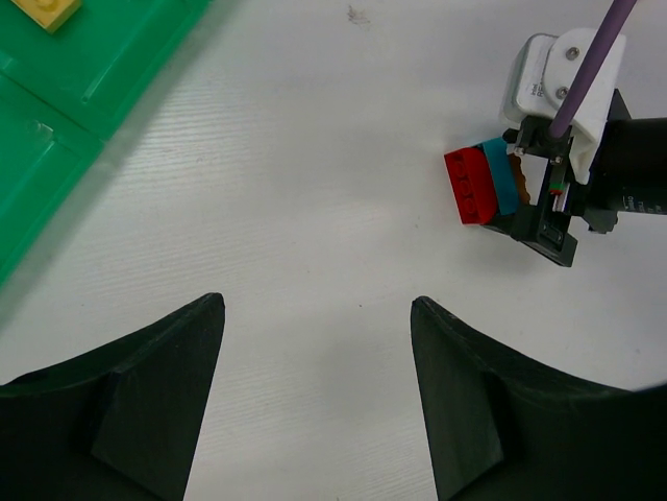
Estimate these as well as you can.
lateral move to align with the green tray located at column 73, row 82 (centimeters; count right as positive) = -17.4
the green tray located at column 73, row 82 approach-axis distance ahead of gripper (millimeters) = 190
